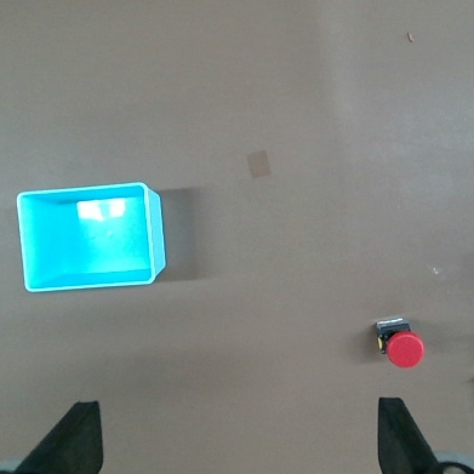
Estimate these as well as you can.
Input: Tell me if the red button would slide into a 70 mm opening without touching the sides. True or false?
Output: true
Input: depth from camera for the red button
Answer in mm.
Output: 488
